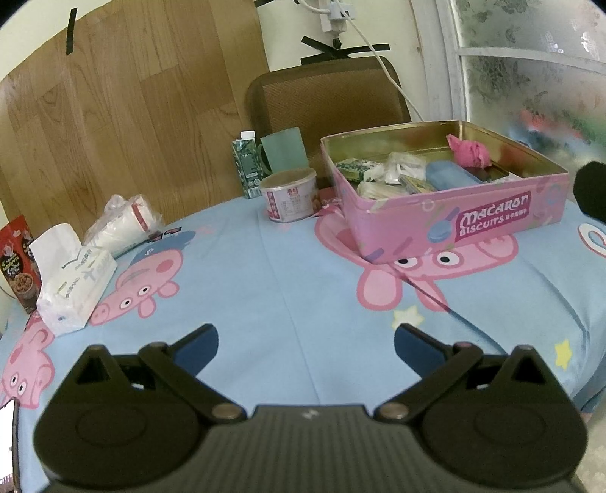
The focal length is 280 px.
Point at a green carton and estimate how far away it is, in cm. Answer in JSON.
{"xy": [247, 165], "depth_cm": 49.6}
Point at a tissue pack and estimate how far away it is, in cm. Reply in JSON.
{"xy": [75, 280], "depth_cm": 29.3}
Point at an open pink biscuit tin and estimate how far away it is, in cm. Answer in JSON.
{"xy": [454, 223], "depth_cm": 24.5}
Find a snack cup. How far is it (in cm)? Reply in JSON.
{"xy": [289, 195], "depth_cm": 36.0}
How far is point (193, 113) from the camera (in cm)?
47.0
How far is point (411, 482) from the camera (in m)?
0.034
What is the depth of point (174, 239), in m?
0.433
